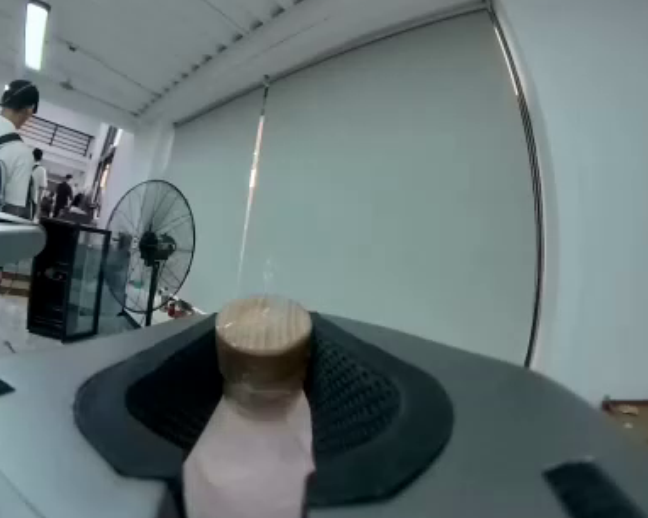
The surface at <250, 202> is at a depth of 1.9m.
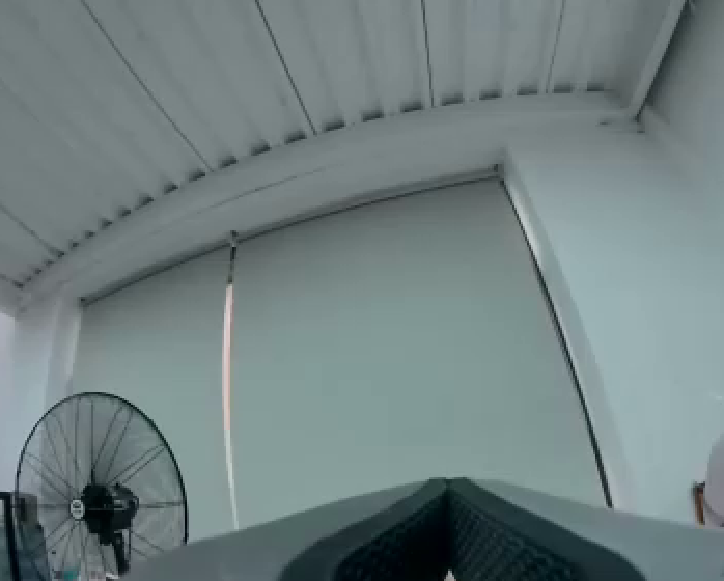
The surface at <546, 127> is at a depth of 1.6m.
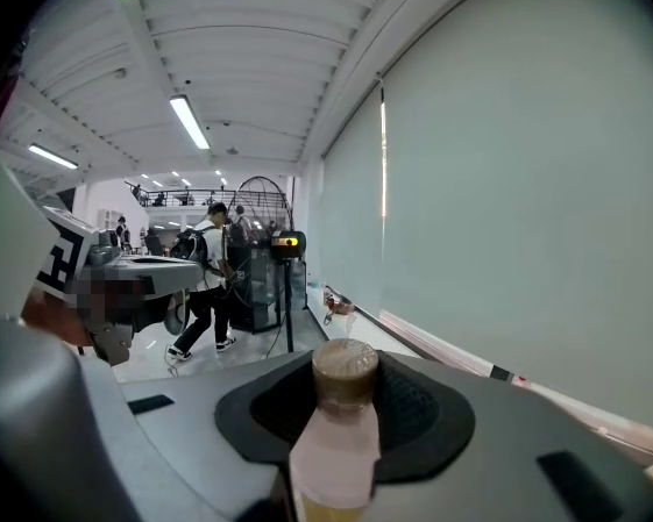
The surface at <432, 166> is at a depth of 0.7m.
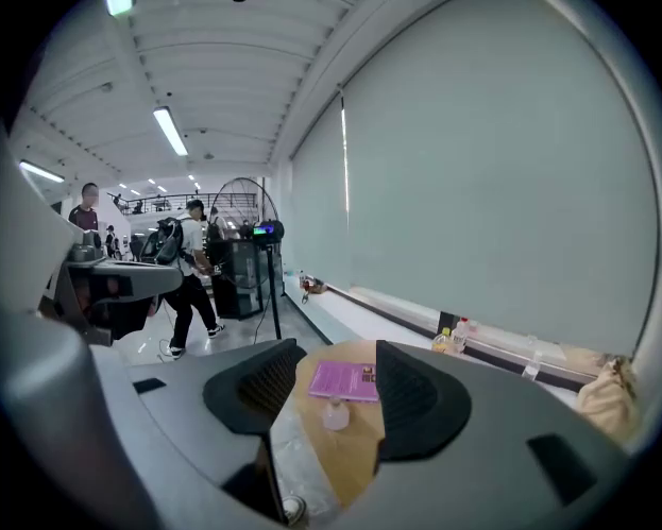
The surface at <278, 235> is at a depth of 1.0m.
